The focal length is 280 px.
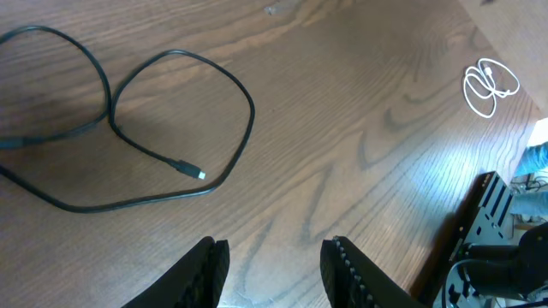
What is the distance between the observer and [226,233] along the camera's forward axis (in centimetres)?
28.2

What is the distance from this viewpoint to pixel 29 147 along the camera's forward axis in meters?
0.235

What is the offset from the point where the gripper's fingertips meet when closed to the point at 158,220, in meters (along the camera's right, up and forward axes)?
(-0.109, -0.028, 0.165)

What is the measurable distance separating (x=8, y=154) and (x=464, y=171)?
23.86 inches

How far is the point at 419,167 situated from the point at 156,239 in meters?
0.386

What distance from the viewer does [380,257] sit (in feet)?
1.160

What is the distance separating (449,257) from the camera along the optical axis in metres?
0.382

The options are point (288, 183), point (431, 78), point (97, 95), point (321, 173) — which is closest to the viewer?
point (97, 95)

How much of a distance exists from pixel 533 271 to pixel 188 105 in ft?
1.359

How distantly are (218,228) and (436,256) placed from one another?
317 millimetres

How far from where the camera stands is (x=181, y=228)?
26.6 centimetres

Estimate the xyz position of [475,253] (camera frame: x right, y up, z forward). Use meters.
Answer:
(0.267, -0.133, 0.369)

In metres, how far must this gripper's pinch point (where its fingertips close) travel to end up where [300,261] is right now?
0.230

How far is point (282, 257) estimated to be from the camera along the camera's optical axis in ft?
0.983

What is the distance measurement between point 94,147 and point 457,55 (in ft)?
2.240

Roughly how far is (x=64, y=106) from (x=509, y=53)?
878 mm

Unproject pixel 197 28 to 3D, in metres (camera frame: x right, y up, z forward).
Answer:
(-0.097, 0.155, 0.341)

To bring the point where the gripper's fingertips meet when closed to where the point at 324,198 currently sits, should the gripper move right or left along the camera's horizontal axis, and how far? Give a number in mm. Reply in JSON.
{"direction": "right", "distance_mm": 60}

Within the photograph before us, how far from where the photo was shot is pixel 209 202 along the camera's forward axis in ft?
0.935

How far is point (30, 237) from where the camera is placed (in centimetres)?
21.9

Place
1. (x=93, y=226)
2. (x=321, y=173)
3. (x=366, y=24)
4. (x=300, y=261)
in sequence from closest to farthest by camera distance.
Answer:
1. (x=93, y=226)
2. (x=300, y=261)
3. (x=321, y=173)
4. (x=366, y=24)

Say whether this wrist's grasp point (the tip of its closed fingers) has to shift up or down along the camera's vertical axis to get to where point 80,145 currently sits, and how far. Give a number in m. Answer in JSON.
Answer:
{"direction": "up", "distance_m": 0.041}

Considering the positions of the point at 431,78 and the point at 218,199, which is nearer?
the point at 218,199

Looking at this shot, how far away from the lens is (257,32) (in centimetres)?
37.8

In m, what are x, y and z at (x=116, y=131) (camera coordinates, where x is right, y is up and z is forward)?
(-0.153, 0.022, 0.266)

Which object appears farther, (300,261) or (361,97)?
(361,97)
